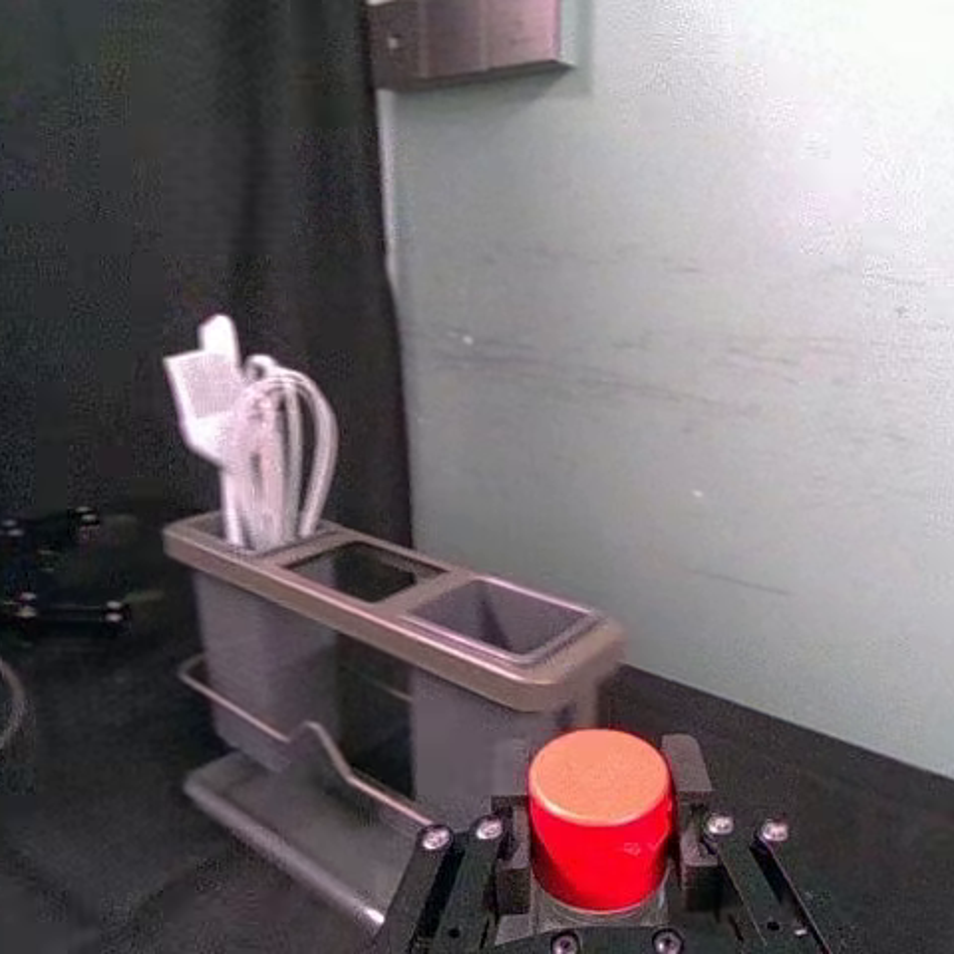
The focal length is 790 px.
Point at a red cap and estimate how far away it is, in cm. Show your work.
Location: (599, 786)
Endpoints: (600, 730), (600, 909)
Apparent size = 909 - 730 = 179 px
Physical size ≈ 2.7 cm
Depth = focal length · physical size / apparent size = 790 · 2.7 / 179 = 11.9 cm
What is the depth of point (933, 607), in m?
0.752
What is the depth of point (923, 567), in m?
0.748
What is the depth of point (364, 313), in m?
1.010
